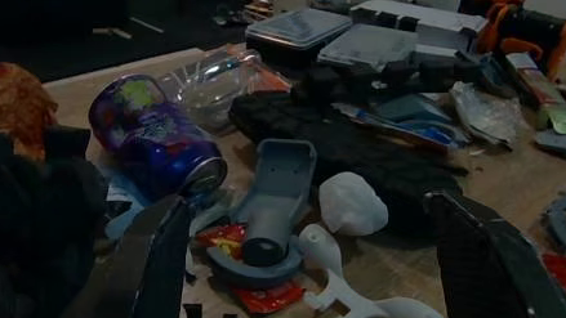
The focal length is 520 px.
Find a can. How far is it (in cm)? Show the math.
Position in the image: (146, 131)
Edge pixels: (126, 172), (186, 114)
Size in the image = sqrt((186 - 126)^2 + (172 - 114)^2) = 83 px
Real size: about 6.7 cm
Distance from the camera = focal length * real size / size in the image = 520 * 6.7 / 83 = 42.0 cm
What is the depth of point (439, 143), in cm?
49.0
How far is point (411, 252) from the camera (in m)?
0.381
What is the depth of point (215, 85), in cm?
56.2
